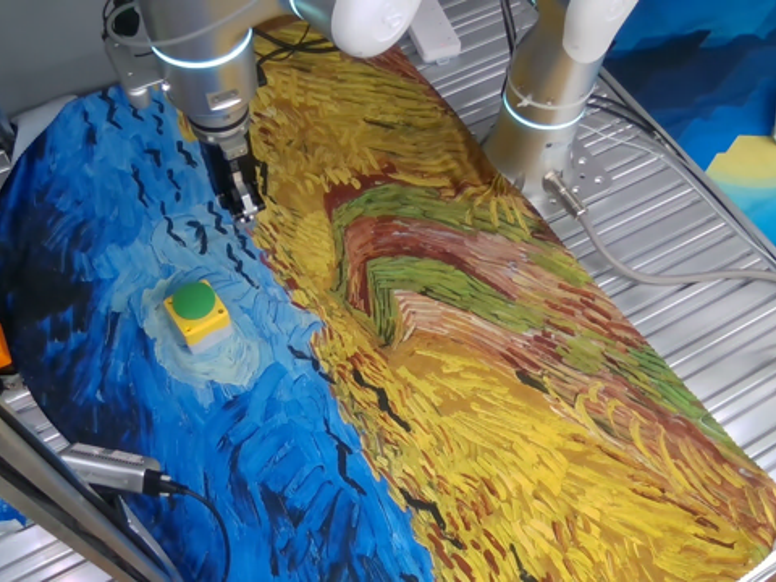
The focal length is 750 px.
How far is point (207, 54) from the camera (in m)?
0.70
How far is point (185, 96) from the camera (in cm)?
74.7
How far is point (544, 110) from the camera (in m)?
1.07
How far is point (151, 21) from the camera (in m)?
0.68
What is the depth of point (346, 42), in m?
0.66
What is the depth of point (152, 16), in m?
0.67
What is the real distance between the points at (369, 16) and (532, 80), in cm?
46.5
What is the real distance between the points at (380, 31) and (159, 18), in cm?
19.8
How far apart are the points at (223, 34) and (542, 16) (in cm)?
47.4
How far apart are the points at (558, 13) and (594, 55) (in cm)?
9.4
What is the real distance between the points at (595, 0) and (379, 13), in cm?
37.6
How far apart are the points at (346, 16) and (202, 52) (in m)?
0.15
